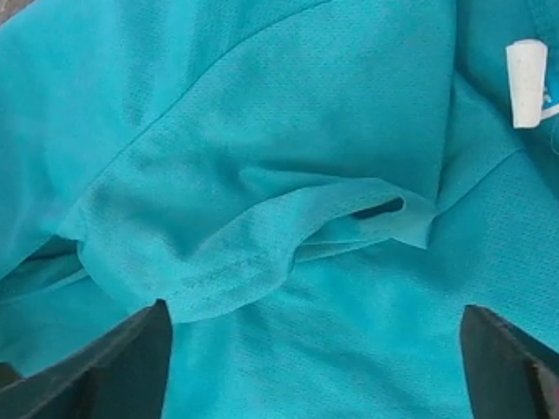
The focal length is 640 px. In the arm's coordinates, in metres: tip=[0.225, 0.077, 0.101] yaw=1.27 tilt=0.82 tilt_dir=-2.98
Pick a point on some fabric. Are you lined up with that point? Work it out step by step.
Fabric: pixel (245, 124)
Where the gripper would land, going straight down: (410, 263)
Error right in the picture: about -0.059 m
Error up in the picture: about 0.046 m
Picture right, in the arm's axes = (cos(yaw), sin(yaw)) = (cos(1.27), sin(1.27)) = (0.296, 0.955)
Picture up, in the arm's axes = (-sin(yaw), cos(yaw)) = (-0.955, 0.296)
Move = error right * picture right + error up * picture up = -0.059 * (0.296, 0.955) + 0.046 * (-0.955, 0.296) = (-0.061, -0.043) m
New position = tip + move = (0.225, 0.077) + (-0.061, -0.043) = (0.164, 0.034) m
Distance to move = sqrt((-0.061)^2 + (-0.043)^2) = 0.075 m
Lined up (within 0.02 m)? 0.075 >= 0.02, so no
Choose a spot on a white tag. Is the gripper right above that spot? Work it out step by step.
White tag: pixel (527, 54)
Where the gripper would land, going straight down: (410, 263)
Error right in the picture: about 0.035 m
Error up in the picture: about 0.066 m
Picture right, in the arm's axes = (cos(yaw), sin(yaw)) = (cos(1.27), sin(1.27)) = (0.296, 0.955)
Picture up, in the arm's axes = (-sin(yaw), cos(yaw)) = (-0.955, 0.296)
Move = error right * picture right + error up * picture up = 0.035 * (0.296, 0.955) + 0.066 * (-0.955, 0.296) = (-0.053, 0.053) m
New position = tip + move = (0.225, 0.077) + (-0.053, 0.053) = (0.172, 0.130) m
Distance to move = sqrt((-0.053)^2 + 0.053^2) = 0.075 m
Lined up (within 0.02 m)? 0.075 >= 0.02, so no
